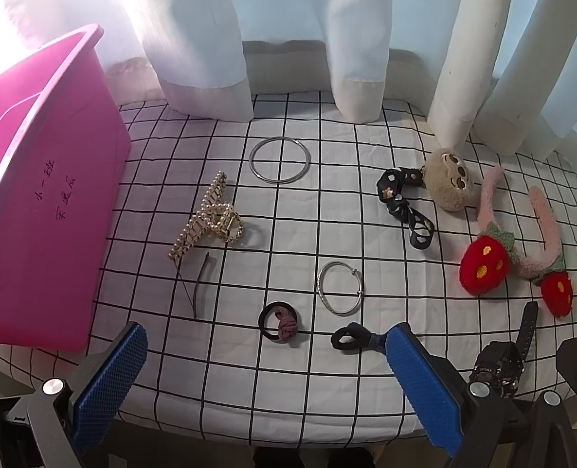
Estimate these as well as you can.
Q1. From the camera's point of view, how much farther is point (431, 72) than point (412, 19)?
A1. 58 mm

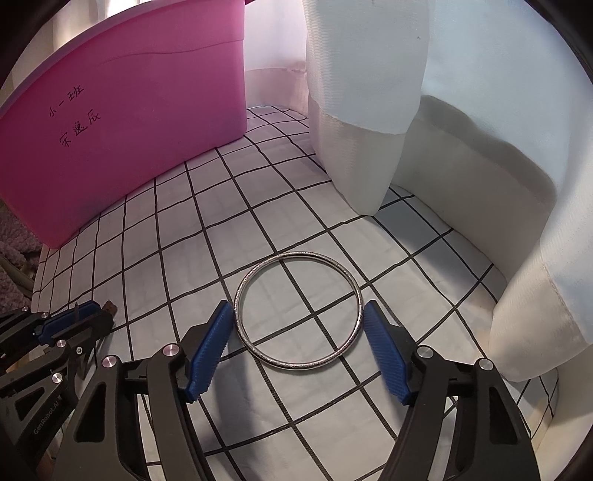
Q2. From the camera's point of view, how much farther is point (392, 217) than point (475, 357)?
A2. 67 mm

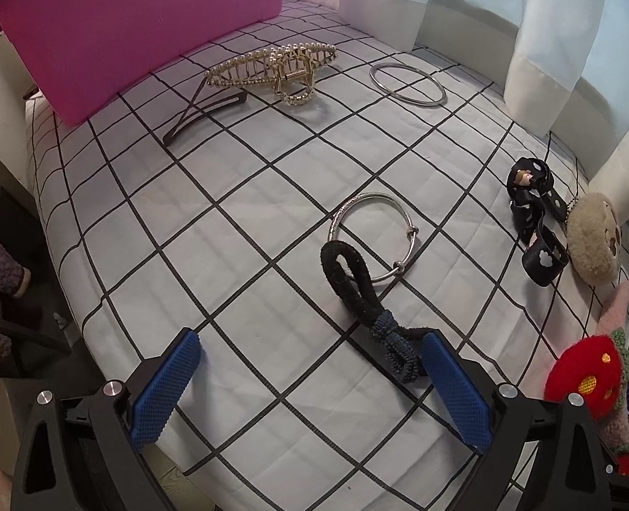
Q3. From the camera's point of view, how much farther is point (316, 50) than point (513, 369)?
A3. 71 mm

